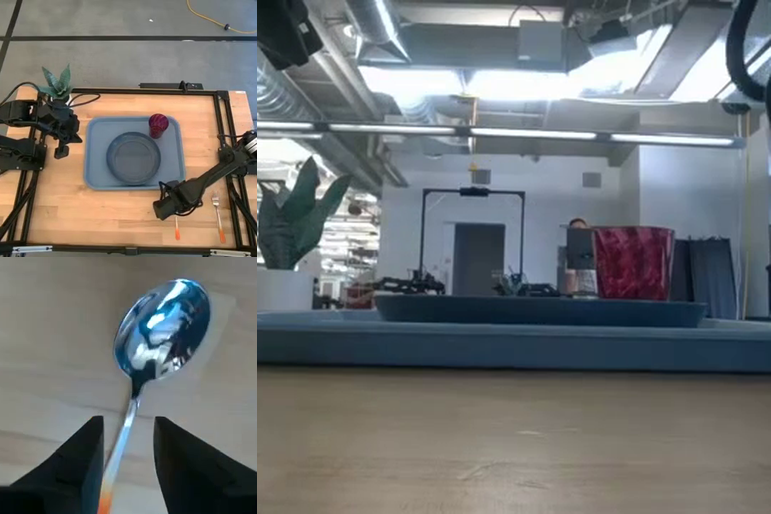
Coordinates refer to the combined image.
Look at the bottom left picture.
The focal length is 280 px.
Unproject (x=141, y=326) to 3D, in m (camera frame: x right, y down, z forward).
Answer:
(0.005, -0.023, 0.110)

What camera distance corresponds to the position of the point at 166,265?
0.105m

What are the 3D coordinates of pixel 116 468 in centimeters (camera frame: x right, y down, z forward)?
(-0.7, 4.6, 15.5)

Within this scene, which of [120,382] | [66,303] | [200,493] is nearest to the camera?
[200,493]

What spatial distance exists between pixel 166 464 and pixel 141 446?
2.37 inches

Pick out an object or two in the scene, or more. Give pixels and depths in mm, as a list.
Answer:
- spoon [161,321]: 110 mm

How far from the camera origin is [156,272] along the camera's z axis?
0.106m

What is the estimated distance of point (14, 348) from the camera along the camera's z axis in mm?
115

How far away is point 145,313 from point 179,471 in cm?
6.1

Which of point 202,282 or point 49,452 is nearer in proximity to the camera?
point 202,282

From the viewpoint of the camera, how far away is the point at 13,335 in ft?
0.368

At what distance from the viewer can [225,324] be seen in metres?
0.119

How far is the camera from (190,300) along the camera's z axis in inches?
4.27

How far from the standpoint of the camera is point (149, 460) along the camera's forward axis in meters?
0.154

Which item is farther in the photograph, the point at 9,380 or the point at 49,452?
the point at 49,452

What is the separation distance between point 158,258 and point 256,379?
73 millimetres

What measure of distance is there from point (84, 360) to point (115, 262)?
43mm

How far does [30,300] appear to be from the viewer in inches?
4.18
